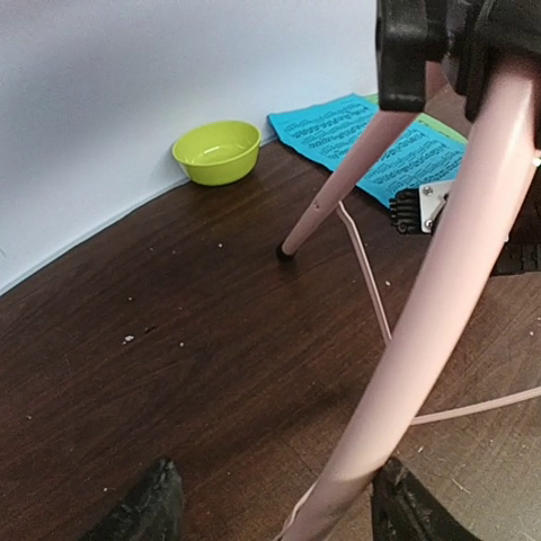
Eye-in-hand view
After a left-right mirror of this image, would the pink leg at 496,169 sit in the left or right half?
[1] right
[2] left
Answer: [2] left
If the gripper moved a little to the left in this view, would it get closer to the tripod at 537,67?
[1] no
[2] yes
Answer: [1] no
If a perception system reported the tripod at 537,67's side relative to the gripper in the camera view without error, which side would it report, right or left?
[1] right
[2] left
Answer: [1] right
